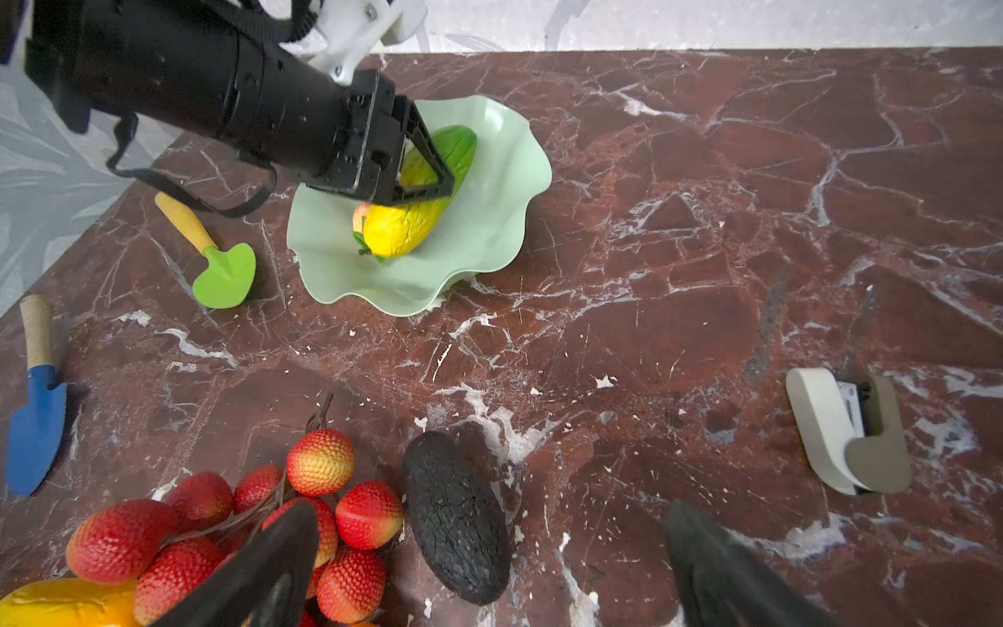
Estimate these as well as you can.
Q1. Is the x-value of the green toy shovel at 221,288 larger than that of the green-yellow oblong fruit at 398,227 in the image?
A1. No

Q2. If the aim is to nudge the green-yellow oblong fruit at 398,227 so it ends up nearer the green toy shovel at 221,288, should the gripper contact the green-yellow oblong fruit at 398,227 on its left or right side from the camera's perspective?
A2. Right

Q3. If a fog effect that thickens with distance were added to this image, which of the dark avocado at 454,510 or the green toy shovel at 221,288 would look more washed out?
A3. The green toy shovel

